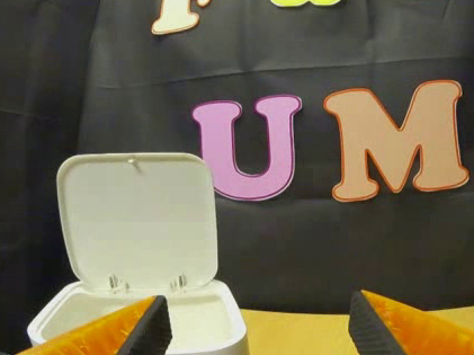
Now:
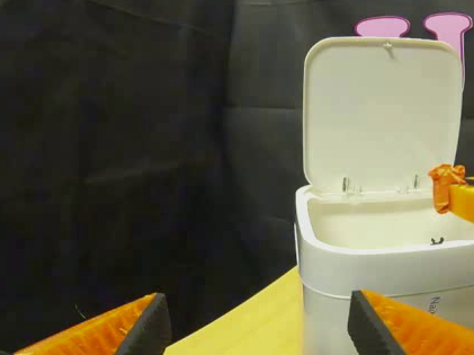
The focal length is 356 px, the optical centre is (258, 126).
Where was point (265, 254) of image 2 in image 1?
hidden
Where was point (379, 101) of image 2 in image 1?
[130, 212]
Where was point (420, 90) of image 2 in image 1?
[170, 199]
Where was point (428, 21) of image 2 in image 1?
[258, 105]
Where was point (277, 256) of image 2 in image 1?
hidden
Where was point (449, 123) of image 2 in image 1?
[206, 226]
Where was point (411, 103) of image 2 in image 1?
[162, 212]
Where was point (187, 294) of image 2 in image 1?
out of view
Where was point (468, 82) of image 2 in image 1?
[299, 167]
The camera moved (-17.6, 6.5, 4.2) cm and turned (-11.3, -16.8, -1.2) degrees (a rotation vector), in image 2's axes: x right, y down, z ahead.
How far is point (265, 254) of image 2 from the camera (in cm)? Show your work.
Match in image 1: hidden, so can't triangulate
Depth ~ 112.0 cm
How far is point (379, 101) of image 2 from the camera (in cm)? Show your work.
Match in image 1: (130, 212)
Lens distortion: too large to triangulate
Depth ~ 40.5 cm
